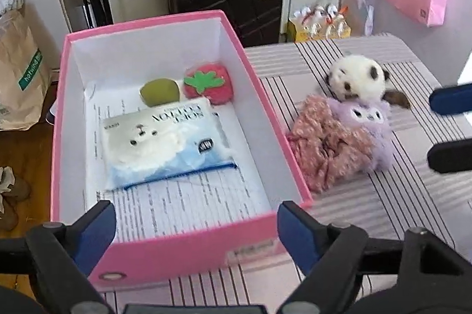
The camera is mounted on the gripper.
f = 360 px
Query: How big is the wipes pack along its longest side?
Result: It measures roughly 134 mm.
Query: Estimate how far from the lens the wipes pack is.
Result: 399 mm from the camera.
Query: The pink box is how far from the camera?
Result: Depth: 265 mm.
